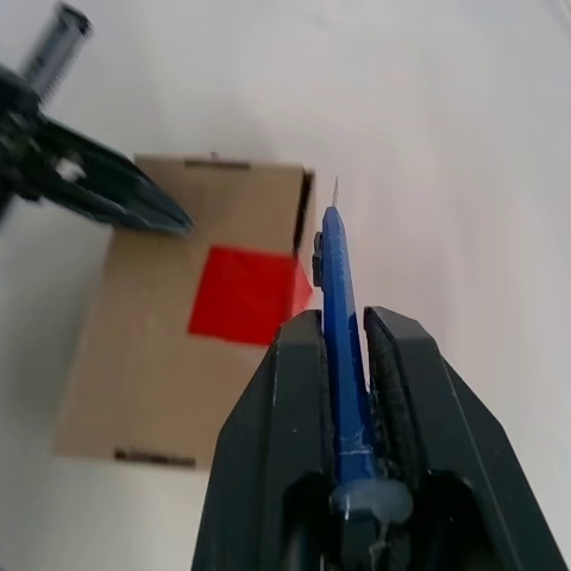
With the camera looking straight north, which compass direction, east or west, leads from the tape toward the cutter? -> East
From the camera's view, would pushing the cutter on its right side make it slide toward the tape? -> Yes
